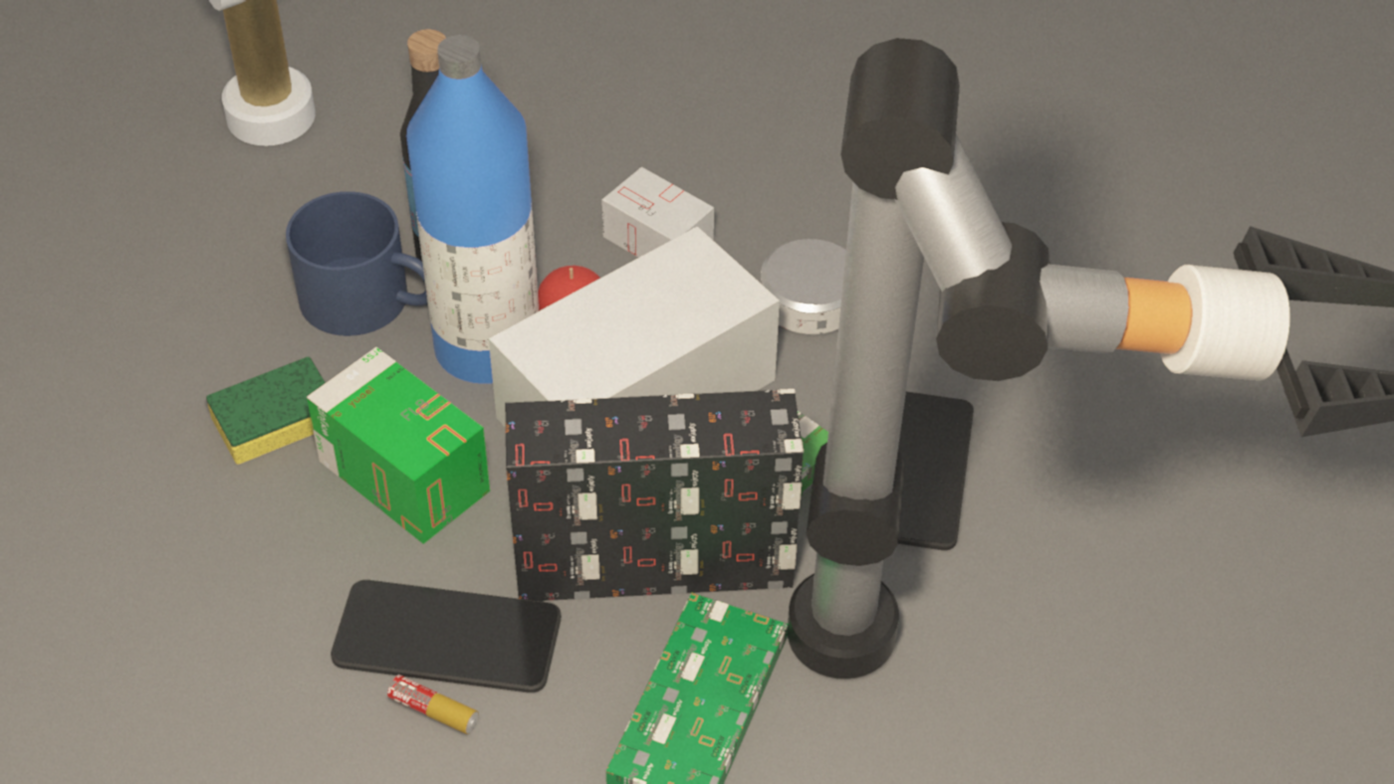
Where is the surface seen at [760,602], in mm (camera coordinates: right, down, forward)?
(47, 156, 1545)

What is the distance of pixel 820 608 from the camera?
147.5 cm

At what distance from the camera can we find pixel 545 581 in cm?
152.4

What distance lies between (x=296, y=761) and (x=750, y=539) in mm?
356

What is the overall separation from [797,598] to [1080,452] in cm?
28.8

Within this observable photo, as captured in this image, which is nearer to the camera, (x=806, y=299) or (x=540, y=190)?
(x=806, y=299)

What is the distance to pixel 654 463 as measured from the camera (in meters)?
1.430

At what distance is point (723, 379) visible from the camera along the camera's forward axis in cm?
163.8

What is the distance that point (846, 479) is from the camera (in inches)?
53.30

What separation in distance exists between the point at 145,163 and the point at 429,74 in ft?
1.223

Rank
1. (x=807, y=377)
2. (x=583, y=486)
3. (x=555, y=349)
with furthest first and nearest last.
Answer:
(x=807, y=377)
(x=555, y=349)
(x=583, y=486)

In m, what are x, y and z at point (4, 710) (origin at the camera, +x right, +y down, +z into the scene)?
(-0.492, 0.227, 1.476)

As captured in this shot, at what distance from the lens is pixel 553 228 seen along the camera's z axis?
1.803 m

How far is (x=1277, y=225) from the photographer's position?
181.4 centimetres

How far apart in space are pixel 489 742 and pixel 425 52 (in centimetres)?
53.0

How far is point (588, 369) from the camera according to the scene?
1.568 m

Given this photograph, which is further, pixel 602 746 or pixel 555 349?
pixel 555 349
